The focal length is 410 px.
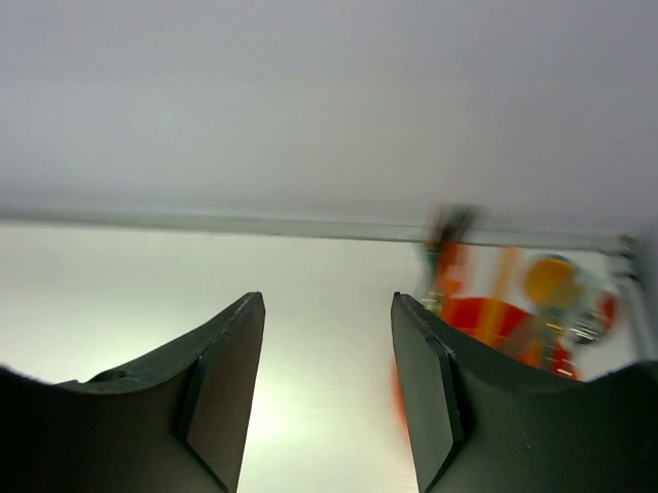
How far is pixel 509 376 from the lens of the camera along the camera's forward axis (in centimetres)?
7.0

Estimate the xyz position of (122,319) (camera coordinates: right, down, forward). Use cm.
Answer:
(-24.4, 9.1, 48.4)

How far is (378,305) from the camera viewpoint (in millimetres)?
467

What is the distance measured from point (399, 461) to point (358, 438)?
0.04m

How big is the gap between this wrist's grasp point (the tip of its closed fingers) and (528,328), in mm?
264

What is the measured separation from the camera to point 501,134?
39.6 cm

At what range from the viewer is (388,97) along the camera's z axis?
1.254ft

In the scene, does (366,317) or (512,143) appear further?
(366,317)

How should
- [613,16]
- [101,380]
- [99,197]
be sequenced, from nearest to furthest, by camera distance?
[101,380] → [613,16] → [99,197]

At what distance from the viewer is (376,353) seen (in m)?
0.44

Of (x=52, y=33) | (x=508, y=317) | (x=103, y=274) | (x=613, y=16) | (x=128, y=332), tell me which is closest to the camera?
(x=613, y=16)

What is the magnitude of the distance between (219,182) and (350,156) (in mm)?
187

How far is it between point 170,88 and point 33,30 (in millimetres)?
132

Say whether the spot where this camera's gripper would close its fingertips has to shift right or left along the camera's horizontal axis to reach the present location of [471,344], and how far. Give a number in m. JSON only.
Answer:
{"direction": "right", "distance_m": 0.033}

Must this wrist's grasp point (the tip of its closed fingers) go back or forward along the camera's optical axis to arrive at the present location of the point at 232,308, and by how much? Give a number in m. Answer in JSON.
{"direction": "back", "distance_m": 0.026}

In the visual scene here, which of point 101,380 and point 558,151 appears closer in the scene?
point 101,380

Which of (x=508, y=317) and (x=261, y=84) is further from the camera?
(x=261, y=84)

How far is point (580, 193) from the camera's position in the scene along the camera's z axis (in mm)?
444

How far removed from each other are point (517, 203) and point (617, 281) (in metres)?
0.14

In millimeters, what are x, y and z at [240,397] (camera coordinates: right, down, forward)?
(-24, 42, 112)

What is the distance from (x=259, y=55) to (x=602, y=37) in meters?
0.28

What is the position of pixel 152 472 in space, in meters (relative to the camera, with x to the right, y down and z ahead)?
(-0.027, 0.036, 0.064)

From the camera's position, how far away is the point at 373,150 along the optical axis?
1.456ft

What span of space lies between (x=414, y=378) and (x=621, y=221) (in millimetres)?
491

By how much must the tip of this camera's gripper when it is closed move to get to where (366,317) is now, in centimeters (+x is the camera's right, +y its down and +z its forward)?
(4.7, 6.2, 31.1)

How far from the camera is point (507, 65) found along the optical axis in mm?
335

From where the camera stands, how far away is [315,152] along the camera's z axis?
463 millimetres
